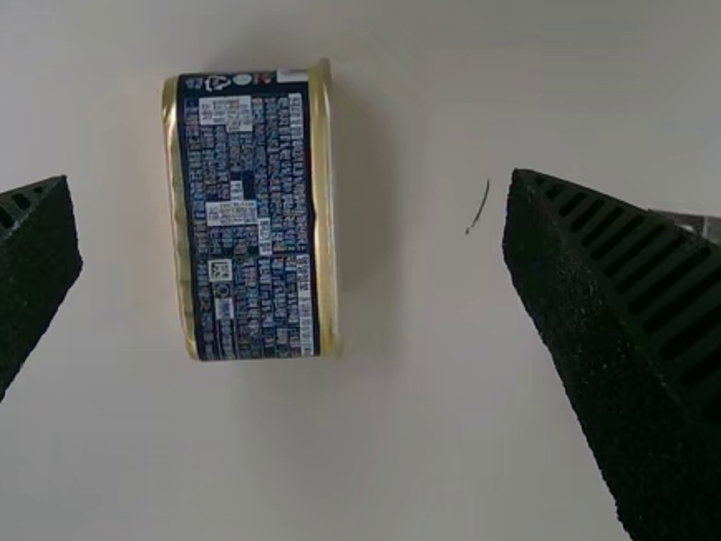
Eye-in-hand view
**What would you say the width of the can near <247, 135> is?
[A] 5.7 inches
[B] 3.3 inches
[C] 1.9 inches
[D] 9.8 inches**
C

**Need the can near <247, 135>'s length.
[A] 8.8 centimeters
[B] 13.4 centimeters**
A

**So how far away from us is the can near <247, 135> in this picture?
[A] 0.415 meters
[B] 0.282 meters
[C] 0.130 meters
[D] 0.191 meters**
D

